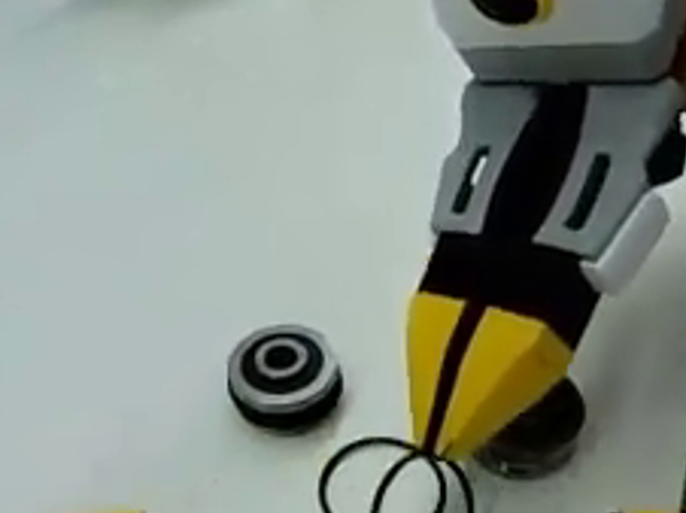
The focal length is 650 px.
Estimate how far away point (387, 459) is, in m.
0.224
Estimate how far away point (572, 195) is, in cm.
18.7
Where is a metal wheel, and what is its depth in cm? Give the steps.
Pixel: (280, 371)
Opposite edges: (229, 377), (341, 377)
Apparent size = 341 − 229 = 112 px
Actual size ≈ 4.2 cm
Distance = focal length × actual size / apparent size = 650 × 4.2 / 112 = 24.4 cm
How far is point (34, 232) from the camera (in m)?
0.333
